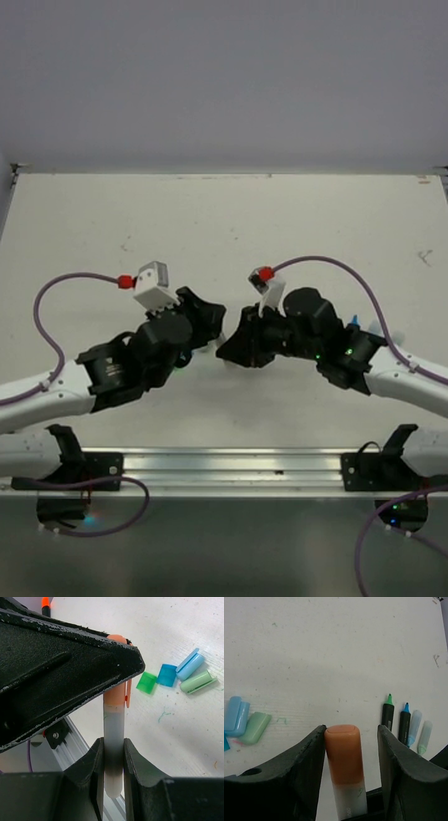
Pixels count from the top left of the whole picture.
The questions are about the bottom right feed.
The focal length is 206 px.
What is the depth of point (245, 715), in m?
0.244
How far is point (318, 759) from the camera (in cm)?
10.9
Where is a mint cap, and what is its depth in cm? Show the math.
Pixel: (255, 727)
Opposite edges: (245, 744), (263, 712)
Size in pixels = √((263 - 245)² + (744 - 712)²) = 37 px
True size ≈ 4.2 cm
Distance = focal length · true size / size in pixels = 206 · 4.2 / 37 = 23.4 cm
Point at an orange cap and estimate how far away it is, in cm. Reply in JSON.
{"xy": [343, 747], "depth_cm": 12.8}
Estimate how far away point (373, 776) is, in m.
0.381
